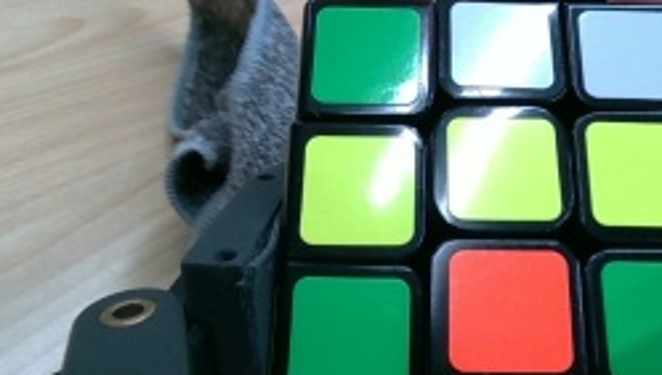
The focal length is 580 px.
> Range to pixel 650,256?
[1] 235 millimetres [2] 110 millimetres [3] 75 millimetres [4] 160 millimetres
[3] 75 millimetres
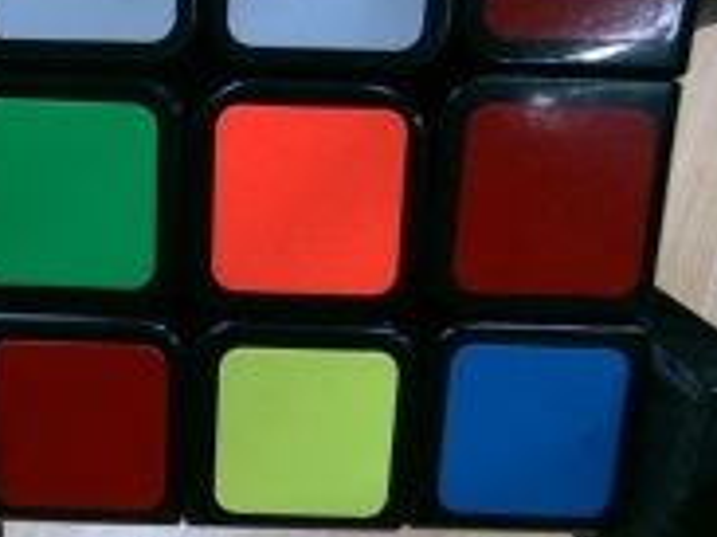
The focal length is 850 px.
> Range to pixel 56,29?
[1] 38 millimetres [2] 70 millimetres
[2] 70 millimetres
